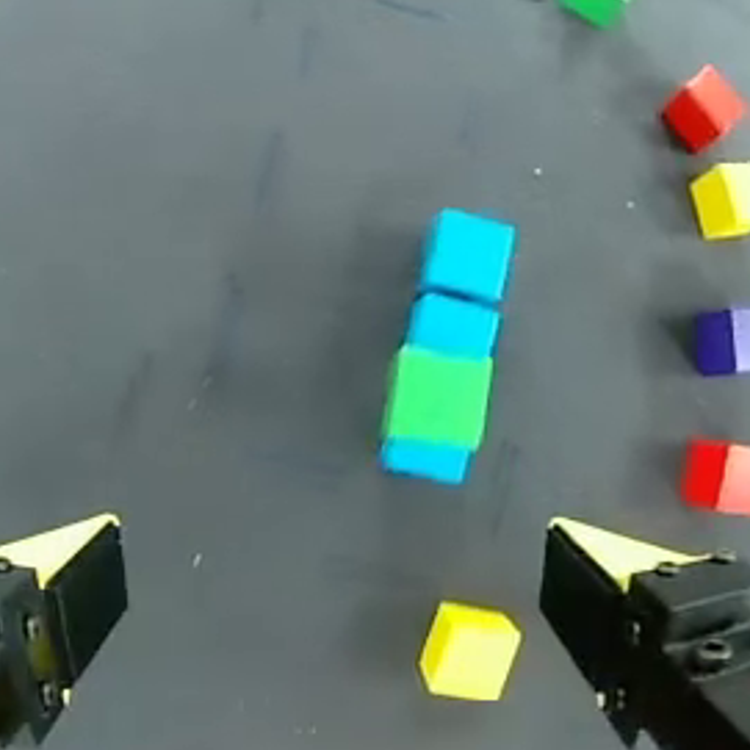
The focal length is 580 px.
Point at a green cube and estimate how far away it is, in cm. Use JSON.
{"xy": [435, 405], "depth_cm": 18.2}
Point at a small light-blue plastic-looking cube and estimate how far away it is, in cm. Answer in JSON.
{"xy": [466, 244], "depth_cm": 22.1}
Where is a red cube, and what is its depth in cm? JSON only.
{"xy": [701, 114], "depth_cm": 23.8}
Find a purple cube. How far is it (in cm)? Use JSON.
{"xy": [732, 341], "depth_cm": 21.6}
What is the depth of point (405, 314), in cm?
24.7
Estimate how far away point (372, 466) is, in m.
0.237
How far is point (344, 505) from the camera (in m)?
0.234
